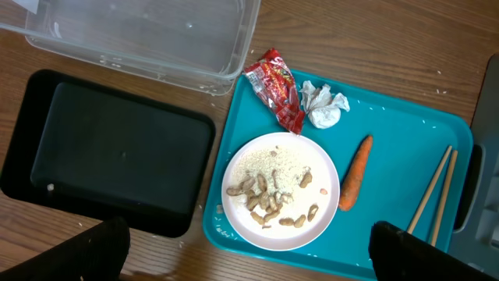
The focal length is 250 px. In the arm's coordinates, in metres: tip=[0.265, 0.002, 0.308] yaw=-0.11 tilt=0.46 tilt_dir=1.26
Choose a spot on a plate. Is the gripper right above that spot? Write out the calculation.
Plate: pixel (250, 231)
Where the gripper would land: (231, 162)
Offset right in the image: about 0.032 m
Offset up in the image: about -0.110 m
Image right, in the arm's axes = (cos(yaw), sin(yaw)) = (cos(-0.11), sin(-0.11)) = (0.994, -0.110)
Image up, in the arm's axes = (-sin(yaw), cos(yaw)) = (0.110, 0.994)
Move = offset right * image right + offset up * image up = 0.032 * (0.994, -0.110) + (-0.110) * (0.110, 0.994) = (0.020, -0.113) m
Goal = tip + move = (0.265, 0.002) + (0.020, -0.113) = (0.285, -0.111) m
Distance to move = sqrt(0.020^2 + (-0.113)^2) = 0.115 m
Lined up (within 0.02 m)? 0.115 >= 0.02, so no
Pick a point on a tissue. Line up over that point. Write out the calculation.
Tissue: pixel (323, 106)
Where the gripper would land: (231, 162)
Offset right in the image: about 0.141 m
Offset up in the image: about 0.087 m
Image right, in the arm's axes = (cos(yaw), sin(yaw)) = (cos(-0.11), sin(-0.11)) = (0.994, -0.110)
Image up, in the arm's axes = (-sin(yaw), cos(yaw)) = (0.110, 0.994)
Move = offset right * image right + offset up * image up = 0.141 * (0.994, -0.110) + 0.087 * (0.110, 0.994) = (0.150, 0.071) m
Goal = tip + move = (0.265, 0.002) + (0.150, 0.071) = (0.415, 0.073) m
Distance to move = sqrt(0.150^2 + 0.071^2) = 0.166 m
Lined up before the move (within 0.02 m)? 0.166 >= 0.02, so no
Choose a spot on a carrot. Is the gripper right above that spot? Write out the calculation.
Carrot: pixel (351, 188)
Where the gripper would land: (231, 162)
Offset right in the image: about 0.189 m
Offset up in the image: about -0.041 m
Image right, in the arm's axes = (cos(yaw), sin(yaw)) = (cos(-0.11), sin(-0.11)) = (0.994, -0.110)
Image up, in the arm's axes = (-sin(yaw), cos(yaw)) = (0.110, 0.994)
Move = offset right * image right + offset up * image up = 0.189 * (0.994, -0.110) + (-0.041) * (0.110, 0.994) = (0.183, -0.062) m
Goal = tip + move = (0.265, 0.002) + (0.183, -0.062) = (0.448, -0.060) m
Distance to move = sqrt(0.183^2 + (-0.062)^2) = 0.193 m
Lined up (within 0.02 m)? 0.193 >= 0.02, so no
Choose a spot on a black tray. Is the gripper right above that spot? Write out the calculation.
Black tray: pixel (110, 145)
Where the gripper would land: (231, 162)
Offset right in the image: about -0.189 m
Offset up in the image: about 0.024 m
Image right, in the arm's axes = (cos(yaw), sin(yaw)) = (cos(-0.11), sin(-0.11)) = (0.994, -0.110)
Image up, in the arm's axes = (-sin(yaw), cos(yaw)) = (0.110, 0.994)
Move = offset right * image right + offset up * image up = -0.189 * (0.994, -0.110) + 0.024 * (0.110, 0.994) = (-0.185, 0.045) m
Goal = tip + move = (0.265, 0.002) + (-0.185, 0.045) = (0.080, 0.047) m
Distance to move = sqrt((-0.185)^2 + 0.045^2) = 0.190 m
Lined up (within 0.02 m)? 0.190 >= 0.02, so no
